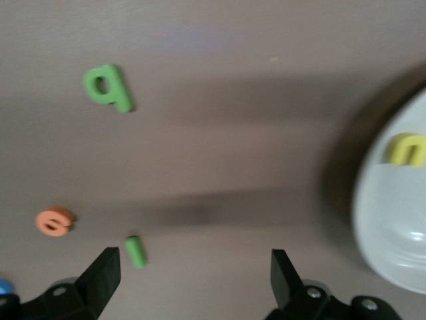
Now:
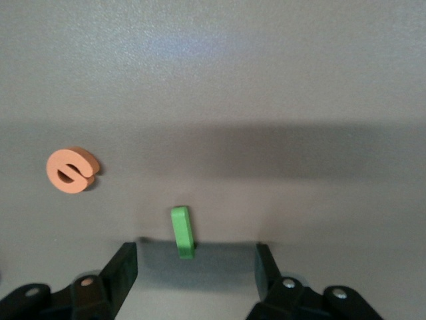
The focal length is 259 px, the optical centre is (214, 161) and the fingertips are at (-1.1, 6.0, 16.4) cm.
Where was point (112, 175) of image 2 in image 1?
[84, 220]
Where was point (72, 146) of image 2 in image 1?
[53, 205]
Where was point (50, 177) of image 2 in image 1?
[39, 229]
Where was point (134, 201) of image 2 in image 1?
[101, 234]
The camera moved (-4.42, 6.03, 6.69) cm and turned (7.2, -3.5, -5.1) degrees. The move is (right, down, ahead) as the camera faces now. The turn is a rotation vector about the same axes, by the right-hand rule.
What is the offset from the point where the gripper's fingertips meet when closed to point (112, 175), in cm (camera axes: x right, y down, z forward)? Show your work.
In image 1: (84, 220)
Lens distortion: small
With the camera's turn undone = (84, 220) rotated by (-7.2, 3.5, 5.1) degrees = (93, 242)
Parallax in y = 242 − 175 = 67 px
Pixels from centre = 242 − 161 = 81 px
Depth = (focal length × move down − pixels from centre × move ahead) ÷ parallax = (259 × 6.03 − 81 × 6.69) ÷ 67 = (1561.77 − 541.89) ÷ 67 = 1019.88 ÷ 67 = 15.2 cm
Right of the camera = (x − centre x) × depth ÷ focal length = (112 − 214) × 15.2 ÷ 259 = -6.0 cm
Down from the camera = (y − centre y) × depth ÷ focal length = (175 − 161) × 15.2 ÷ 259 = 0.8 cm
Offset = (right, down, depth) − fingertips = (-6.0, 0.8, 15.2) − (-1.1, 6.0, 16.4) = (-4.9, -5.2, -1.2) cm
Is that point where the fingertips would close? no
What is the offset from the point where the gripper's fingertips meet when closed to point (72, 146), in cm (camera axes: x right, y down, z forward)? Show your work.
In image 1: (53, 205)
Lens distortion: small
With the camera's turn undone = (53, 205) rotated by (-7.2, 3.5, 5.1) degrees = (66, 223)
Parallax in y = 223 − 146 = 77 px
Pixels from centre = 223 − 161 = 62 px
Depth = (focal length × move down − pixels from centre × move ahead) ÷ parallax = (259 × 6.03 − 62 × 6.69) ÷ 77 = (1561.77 − 414.78) ÷ 77 = 1146.99 ÷ 77 = 14.9 cm
Right of the camera = (x − centre x) × depth ÷ focal length = (72 − 214) × 14.9 ÷ 259 = -8.2 cm
Down from the camera = (y − centre y) × depth ÷ focal length = (146 − 161) × 14.9 ÷ 259 = -0.9 cm
Offset = (right, down, depth) − fingertips = (-8.2, -0.9, 14.9) − (-1.1, 6.0, 16.4) = (-7.1, -6.9, -1.5) cm
Is that point where the fingertips would close? no
